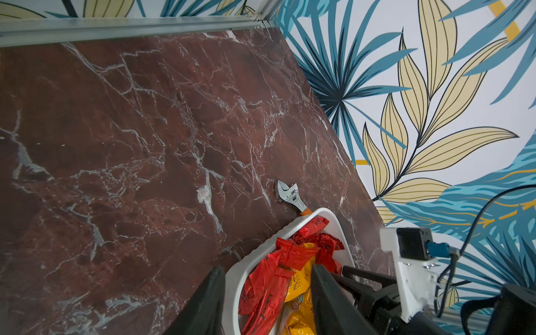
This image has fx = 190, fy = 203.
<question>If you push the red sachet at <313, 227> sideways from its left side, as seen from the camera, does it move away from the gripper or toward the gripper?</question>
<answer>away from the gripper</answer>
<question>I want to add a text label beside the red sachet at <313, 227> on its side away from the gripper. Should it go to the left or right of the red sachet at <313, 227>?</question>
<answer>right</answer>
